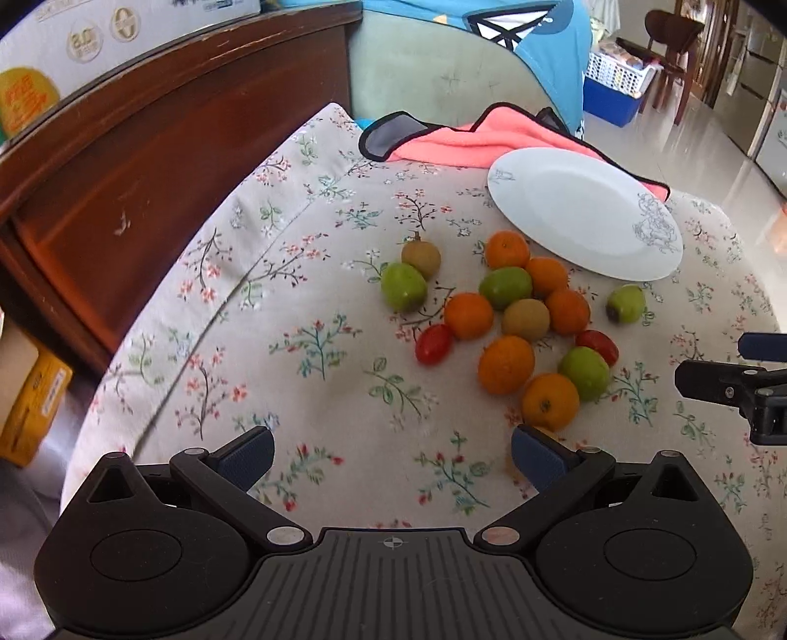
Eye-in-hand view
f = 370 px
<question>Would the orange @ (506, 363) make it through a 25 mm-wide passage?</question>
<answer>No</answer>
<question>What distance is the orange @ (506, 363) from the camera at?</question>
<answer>187 mm</answer>
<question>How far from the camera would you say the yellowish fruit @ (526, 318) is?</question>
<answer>210 mm</answer>
